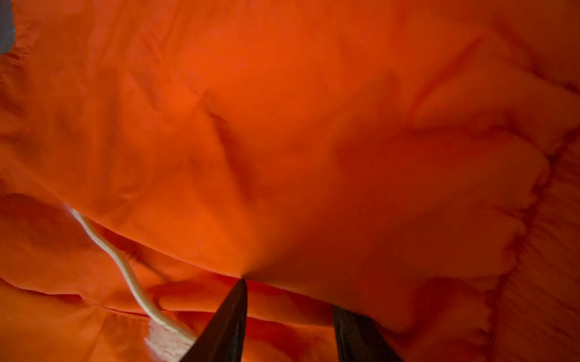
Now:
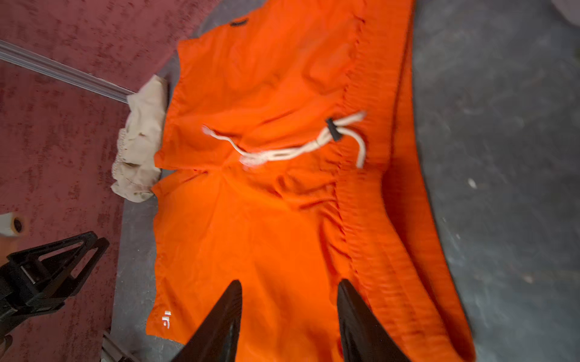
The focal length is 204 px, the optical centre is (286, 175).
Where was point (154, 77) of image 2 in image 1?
out of view
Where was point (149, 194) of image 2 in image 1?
out of view
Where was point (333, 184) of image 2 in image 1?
out of view
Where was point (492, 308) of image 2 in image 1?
out of view
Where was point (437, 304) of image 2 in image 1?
out of view
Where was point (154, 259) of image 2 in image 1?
out of view
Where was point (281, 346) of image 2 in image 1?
out of view
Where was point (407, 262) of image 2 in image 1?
out of view
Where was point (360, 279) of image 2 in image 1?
out of view
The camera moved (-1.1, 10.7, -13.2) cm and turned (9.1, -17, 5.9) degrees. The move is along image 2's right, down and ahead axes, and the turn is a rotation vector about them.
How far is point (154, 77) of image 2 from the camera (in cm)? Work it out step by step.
Match in image 1: out of view, so can't triangulate
Estimated depth ≈ 51.5 cm
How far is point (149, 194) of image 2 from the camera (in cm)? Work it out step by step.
Match in image 1: out of view, so can't triangulate
Estimated depth ≈ 50.0 cm
